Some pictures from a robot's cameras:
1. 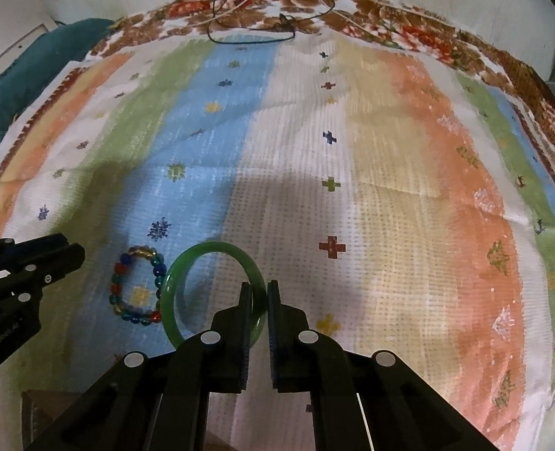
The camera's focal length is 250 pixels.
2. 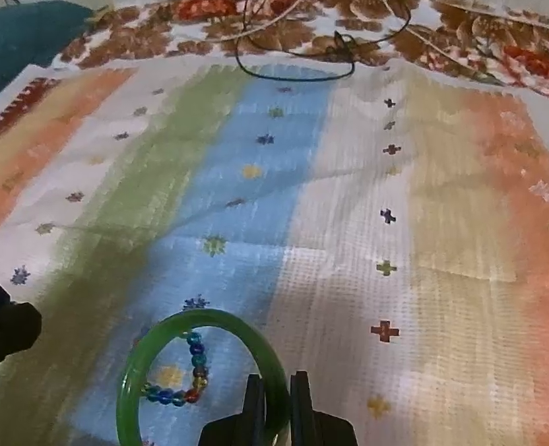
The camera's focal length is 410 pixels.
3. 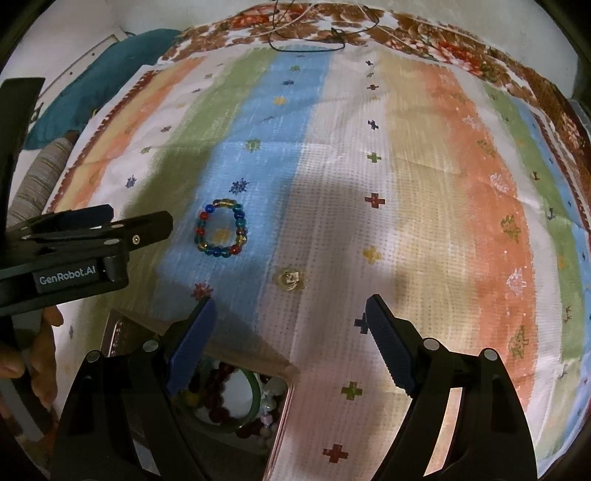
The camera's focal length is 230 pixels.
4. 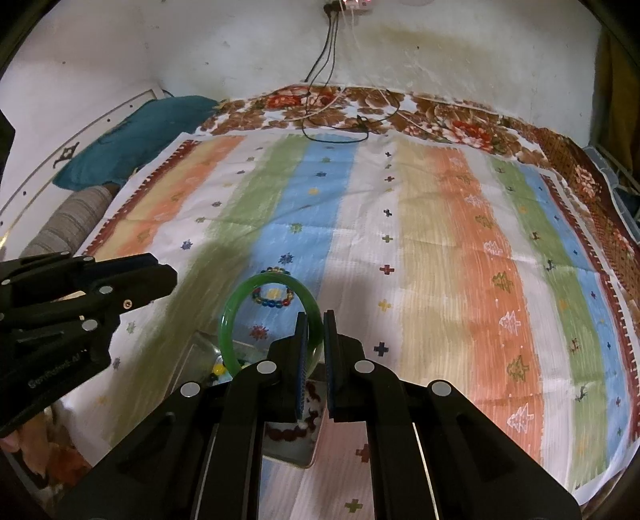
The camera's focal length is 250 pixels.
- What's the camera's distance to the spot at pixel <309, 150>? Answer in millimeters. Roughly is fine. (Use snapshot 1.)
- 223mm
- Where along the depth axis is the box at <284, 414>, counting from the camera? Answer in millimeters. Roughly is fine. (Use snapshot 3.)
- 97mm
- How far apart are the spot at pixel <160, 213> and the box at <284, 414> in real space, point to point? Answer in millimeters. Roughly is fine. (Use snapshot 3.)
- 138mm
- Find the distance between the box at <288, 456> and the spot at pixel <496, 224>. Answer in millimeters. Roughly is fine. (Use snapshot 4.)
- 487mm
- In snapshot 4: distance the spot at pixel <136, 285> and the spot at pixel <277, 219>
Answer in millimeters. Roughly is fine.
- 321mm
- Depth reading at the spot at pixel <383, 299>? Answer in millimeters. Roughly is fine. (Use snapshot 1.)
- 160mm
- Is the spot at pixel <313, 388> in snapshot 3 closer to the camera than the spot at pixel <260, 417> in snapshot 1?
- nope
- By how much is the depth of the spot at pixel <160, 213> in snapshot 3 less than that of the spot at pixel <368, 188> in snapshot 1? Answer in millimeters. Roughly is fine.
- 82mm
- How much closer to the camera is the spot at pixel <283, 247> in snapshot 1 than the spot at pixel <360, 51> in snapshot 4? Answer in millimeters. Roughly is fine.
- 461mm
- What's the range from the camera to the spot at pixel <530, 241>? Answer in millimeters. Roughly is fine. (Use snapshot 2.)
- 327mm
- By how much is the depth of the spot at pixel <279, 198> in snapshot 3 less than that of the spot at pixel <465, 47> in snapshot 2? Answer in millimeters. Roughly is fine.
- 422mm
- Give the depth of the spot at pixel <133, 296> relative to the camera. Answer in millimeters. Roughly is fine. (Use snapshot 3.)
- 190mm
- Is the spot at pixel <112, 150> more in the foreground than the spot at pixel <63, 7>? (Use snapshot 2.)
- yep
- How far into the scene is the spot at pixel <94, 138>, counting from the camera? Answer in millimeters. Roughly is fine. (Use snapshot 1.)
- 256mm
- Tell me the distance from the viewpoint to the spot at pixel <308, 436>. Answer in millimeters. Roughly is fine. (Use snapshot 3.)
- 129mm
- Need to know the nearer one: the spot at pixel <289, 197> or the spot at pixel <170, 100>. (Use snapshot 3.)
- the spot at pixel <289, 197>
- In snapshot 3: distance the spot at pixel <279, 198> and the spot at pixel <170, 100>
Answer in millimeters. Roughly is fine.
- 371mm
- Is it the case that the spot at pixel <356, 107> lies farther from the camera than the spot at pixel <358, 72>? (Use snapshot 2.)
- nope
